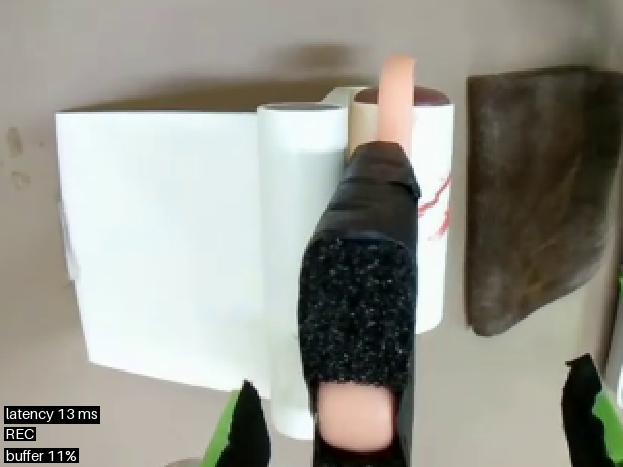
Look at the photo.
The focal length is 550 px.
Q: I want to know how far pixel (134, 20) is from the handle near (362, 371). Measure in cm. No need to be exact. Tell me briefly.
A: Between pixel (134, 20) and the handle near (362, 371), the distance is 16cm.
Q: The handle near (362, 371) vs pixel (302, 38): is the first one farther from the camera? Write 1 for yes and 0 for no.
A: 0
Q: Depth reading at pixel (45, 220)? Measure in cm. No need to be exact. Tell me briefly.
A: Looking through the camera, pixel (45, 220) is about 20cm away.
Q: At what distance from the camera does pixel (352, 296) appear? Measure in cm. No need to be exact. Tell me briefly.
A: Pixel (352, 296) sits 9cm from the camera.
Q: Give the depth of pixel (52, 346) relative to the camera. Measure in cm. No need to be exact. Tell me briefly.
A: Pixel (52, 346) lies at roughly 21cm from the camera.
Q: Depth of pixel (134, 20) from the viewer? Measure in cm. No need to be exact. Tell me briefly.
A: The z-distance from the camera to pixel (134, 20) is 19cm.
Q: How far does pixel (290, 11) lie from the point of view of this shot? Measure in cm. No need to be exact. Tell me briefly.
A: Along the camera's viewing axis, pixel (290, 11) is 23cm out.
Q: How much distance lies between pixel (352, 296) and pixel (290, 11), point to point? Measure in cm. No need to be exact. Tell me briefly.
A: A straight line from pixel (352, 296) to pixel (290, 11) would be 17cm long.
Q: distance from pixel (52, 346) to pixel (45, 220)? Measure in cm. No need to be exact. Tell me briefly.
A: The distance of pixel (52, 346) from pixel (45, 220) is about 5cm.
